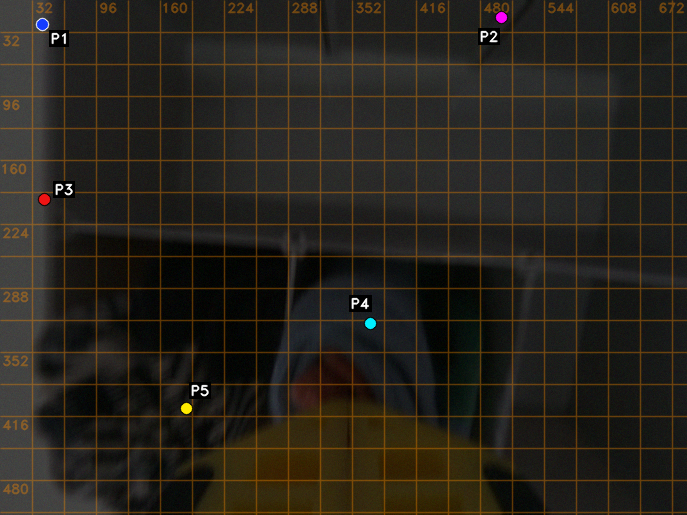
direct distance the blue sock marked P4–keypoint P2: 0.116 m
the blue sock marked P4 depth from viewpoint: 0.094 m
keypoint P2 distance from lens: 0.140 m
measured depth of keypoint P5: 0.108 m
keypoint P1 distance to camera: 0.101 m
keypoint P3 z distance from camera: 0.108 m
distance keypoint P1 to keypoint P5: 0.101 m
